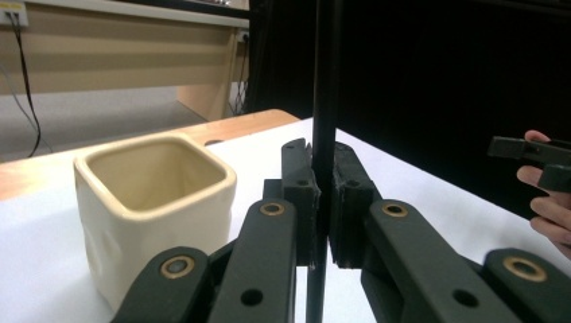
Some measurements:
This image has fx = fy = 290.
Query: which one is more distant the point at x=199, y=78 or the point at x=508, y=217
A: the point at x=508, y=217 B: the point at x=199, y=78
Result: B
Query: I'm checking: the point at x=305, y=89 further than 80 in from the camera?
A: Yes B: No
Result: B
Query: How far into the scene is the point at x=462, y=232, counting from the camera?
A: 23 in B: 15 in C: 10 in
Result: B
